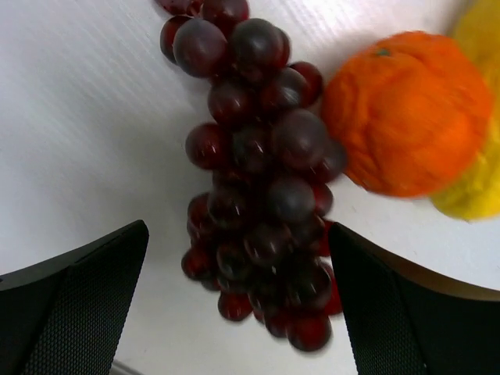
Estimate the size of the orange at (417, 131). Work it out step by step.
Physical size ~ 5.4 cm
Edge pixels: (370, 47), (447, 185)
Size in the image = sqrt((447 - 370)**2 + (185 - 47)**2) = 158 px
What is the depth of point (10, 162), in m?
0.151
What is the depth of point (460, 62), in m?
0.096
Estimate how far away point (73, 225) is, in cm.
17.1
